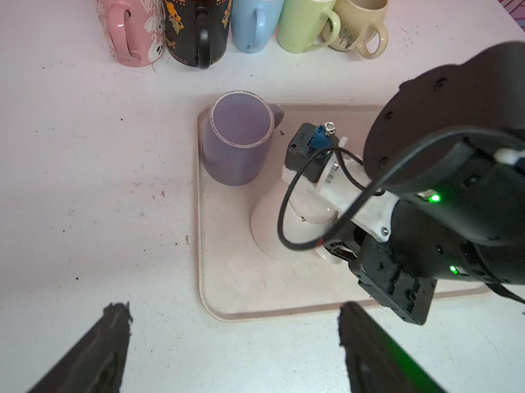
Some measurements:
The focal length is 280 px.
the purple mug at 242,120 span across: 7.8 centimetres
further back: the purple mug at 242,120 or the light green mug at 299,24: The light green mug
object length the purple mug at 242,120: 11.1 centimetres
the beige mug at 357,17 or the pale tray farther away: The beige mug
